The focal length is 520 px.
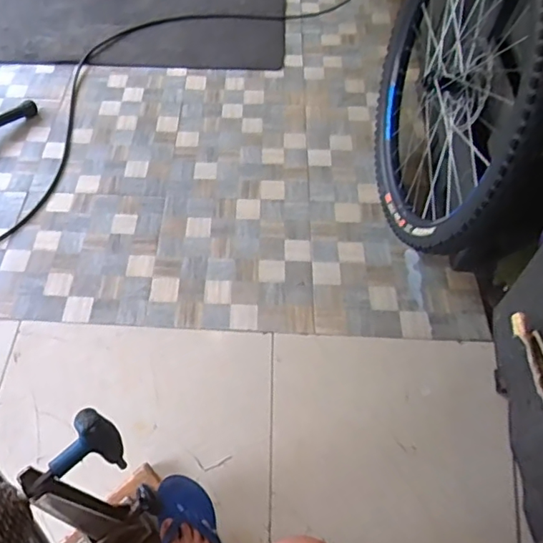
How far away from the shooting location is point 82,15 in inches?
72.49

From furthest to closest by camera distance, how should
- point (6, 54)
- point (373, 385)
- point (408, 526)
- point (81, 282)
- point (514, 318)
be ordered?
point (6, 54)
point (81, 282)
point (373, 385)
point (408, 526)
point (514, 318)

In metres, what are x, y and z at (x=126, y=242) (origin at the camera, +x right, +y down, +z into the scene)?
(-0.380, -0.077, 1.312)

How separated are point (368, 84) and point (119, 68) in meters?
0.835

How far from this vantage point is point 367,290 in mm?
1281

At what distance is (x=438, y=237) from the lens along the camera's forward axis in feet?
3.518

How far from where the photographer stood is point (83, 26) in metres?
1.817

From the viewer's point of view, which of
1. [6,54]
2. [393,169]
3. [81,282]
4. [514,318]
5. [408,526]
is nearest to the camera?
[514,318]

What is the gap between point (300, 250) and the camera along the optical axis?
133.7cm

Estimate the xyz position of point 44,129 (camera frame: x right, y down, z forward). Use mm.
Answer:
(-700, -439, 1507)

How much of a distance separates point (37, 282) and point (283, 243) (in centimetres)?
62.8

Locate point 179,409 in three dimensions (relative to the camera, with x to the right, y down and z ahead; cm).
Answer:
(-19.6, 28.9, 109.6)

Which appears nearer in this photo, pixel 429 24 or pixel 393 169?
pixel 429 24

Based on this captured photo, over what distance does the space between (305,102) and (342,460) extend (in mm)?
1081

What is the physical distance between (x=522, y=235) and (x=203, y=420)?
0.776 meters

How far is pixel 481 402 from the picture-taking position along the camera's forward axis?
1.085 metres

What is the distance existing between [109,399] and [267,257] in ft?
1.660

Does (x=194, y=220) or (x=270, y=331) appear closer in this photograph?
(x=270, y=331)

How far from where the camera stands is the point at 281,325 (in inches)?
48.71

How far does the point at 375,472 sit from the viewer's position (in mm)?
1059

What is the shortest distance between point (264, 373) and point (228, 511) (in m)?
0.279

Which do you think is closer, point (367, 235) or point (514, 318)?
point (514, 318)

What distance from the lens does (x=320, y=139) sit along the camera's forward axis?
1545 millimetres
